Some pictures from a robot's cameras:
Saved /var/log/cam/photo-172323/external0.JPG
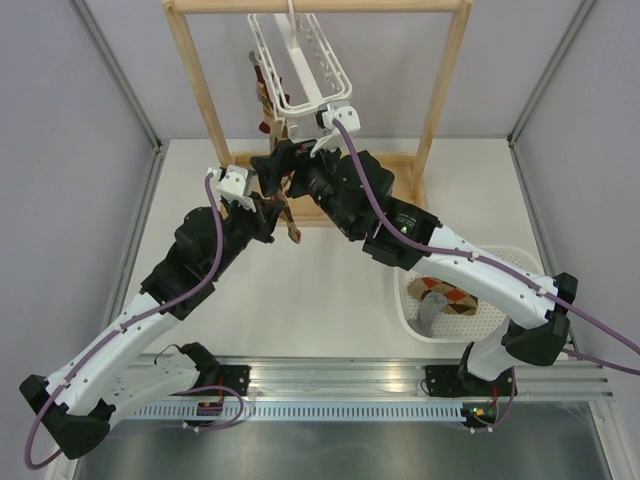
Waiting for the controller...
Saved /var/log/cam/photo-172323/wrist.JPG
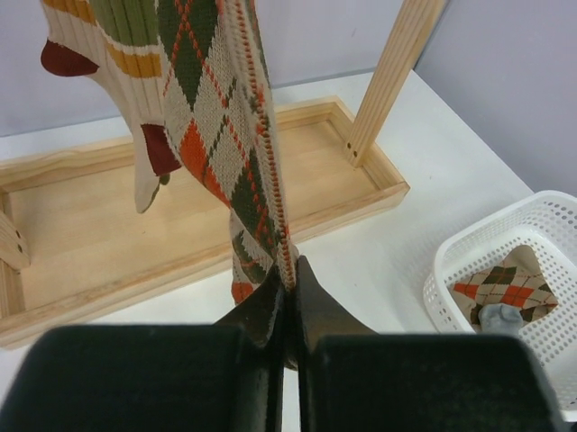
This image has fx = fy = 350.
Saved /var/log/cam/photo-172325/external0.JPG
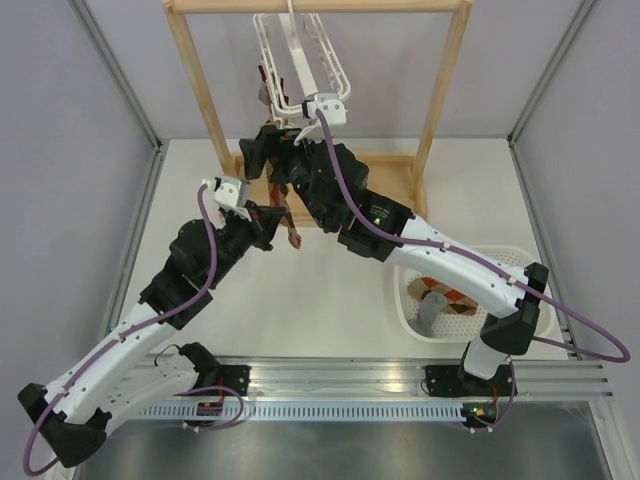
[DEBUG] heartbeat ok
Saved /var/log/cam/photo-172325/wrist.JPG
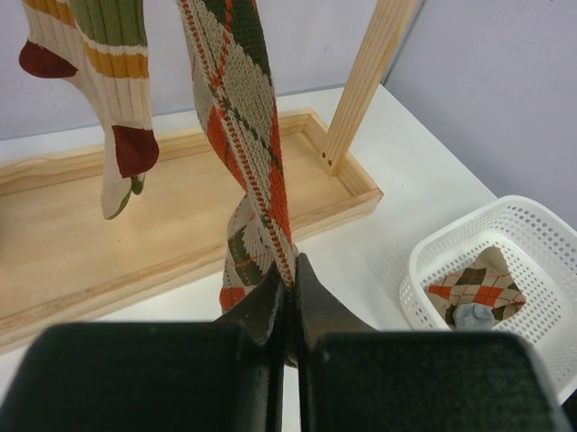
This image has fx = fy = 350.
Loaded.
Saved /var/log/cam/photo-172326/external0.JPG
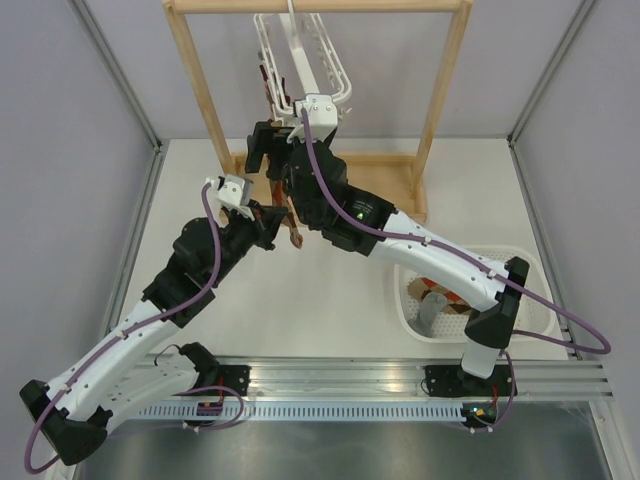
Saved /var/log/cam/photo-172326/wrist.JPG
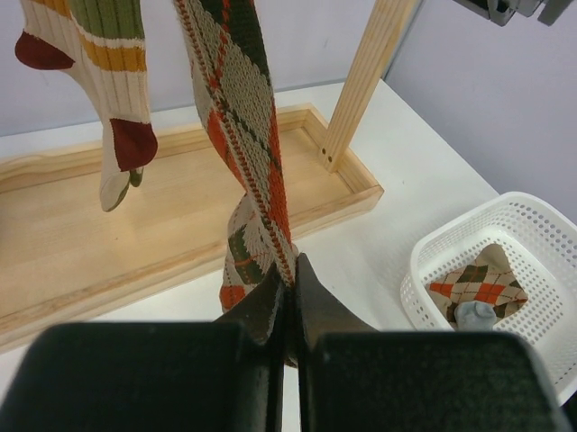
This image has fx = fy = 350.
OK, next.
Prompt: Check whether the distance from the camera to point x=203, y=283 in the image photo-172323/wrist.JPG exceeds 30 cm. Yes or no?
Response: yes

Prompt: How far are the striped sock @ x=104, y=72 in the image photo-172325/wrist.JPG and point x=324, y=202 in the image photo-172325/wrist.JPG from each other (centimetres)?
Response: It comes to 41.9 cm.

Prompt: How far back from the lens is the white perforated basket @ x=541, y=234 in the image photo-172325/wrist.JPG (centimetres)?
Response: Estimated at 61.6 cm.

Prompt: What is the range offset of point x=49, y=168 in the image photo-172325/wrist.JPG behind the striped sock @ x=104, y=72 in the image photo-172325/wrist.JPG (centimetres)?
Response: 25.1 cm behind.

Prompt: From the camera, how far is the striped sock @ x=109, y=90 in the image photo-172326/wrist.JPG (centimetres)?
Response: The striped sock @ x=109, y=90 in the image photo-172326/wrist.JPG sits about 24.4 cm away.

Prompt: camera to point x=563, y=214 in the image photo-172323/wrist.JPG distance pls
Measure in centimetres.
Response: Maybe 58.7 cm.

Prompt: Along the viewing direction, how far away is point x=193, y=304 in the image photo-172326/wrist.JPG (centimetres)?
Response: I'd say 45.0 cm.

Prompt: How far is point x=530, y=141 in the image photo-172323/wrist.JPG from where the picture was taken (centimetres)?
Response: Roughly 72.8 cm.

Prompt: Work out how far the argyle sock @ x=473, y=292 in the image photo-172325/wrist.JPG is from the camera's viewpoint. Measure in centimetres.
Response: About 53.4 cm.

